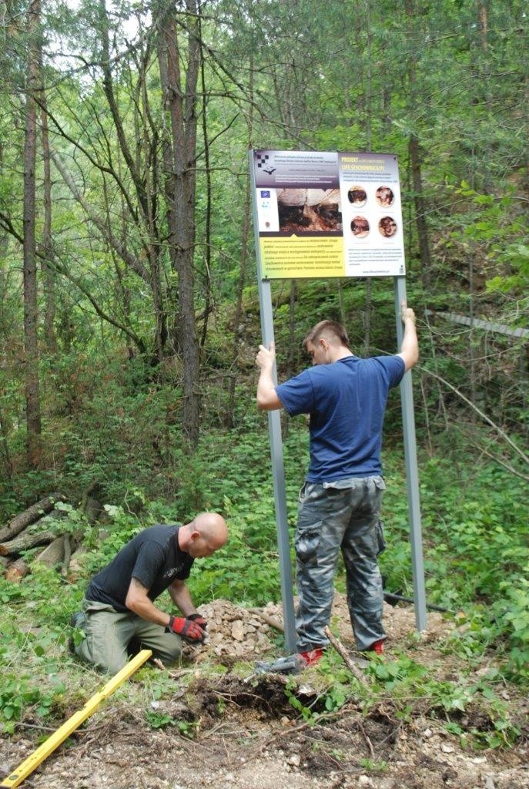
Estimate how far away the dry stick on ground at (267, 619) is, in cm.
505.1
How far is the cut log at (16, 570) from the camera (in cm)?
764.5
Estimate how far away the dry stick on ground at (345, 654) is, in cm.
408.6
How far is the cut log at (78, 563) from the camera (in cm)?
736.9
